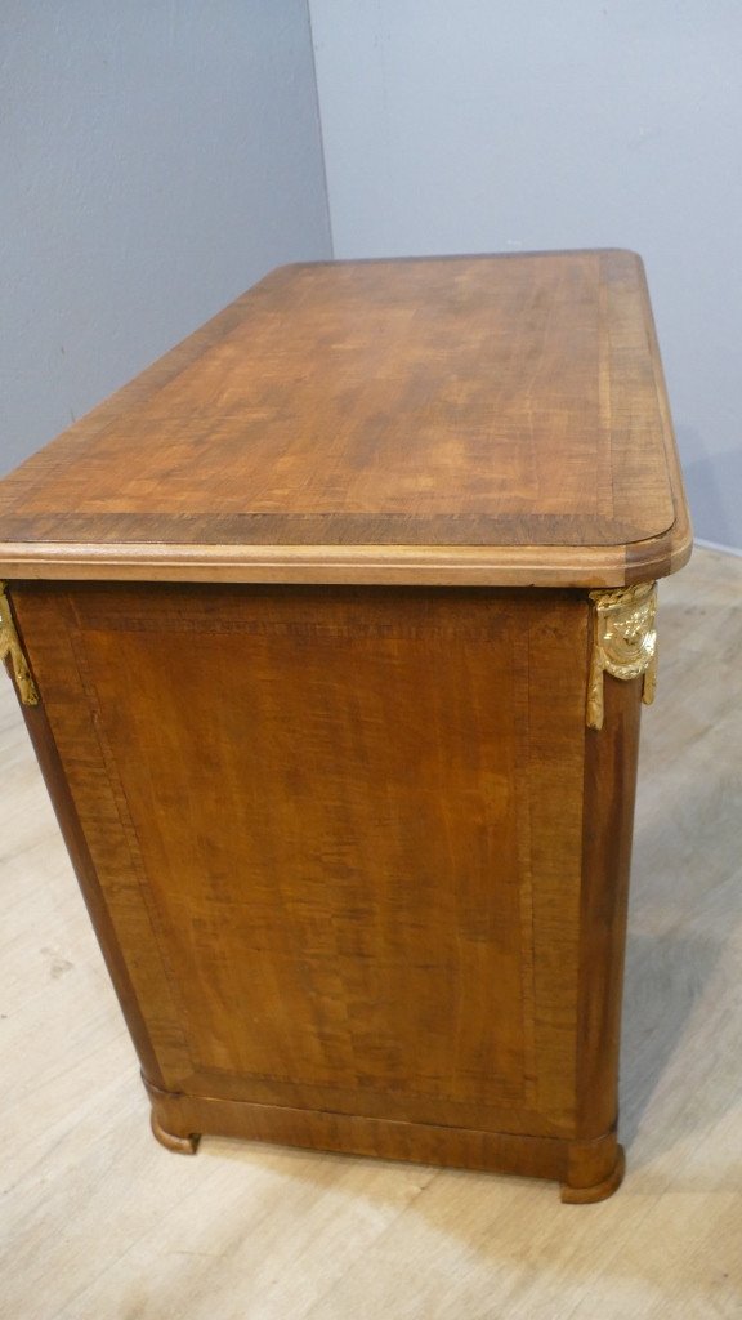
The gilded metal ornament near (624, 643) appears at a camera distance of 1.7 meters.
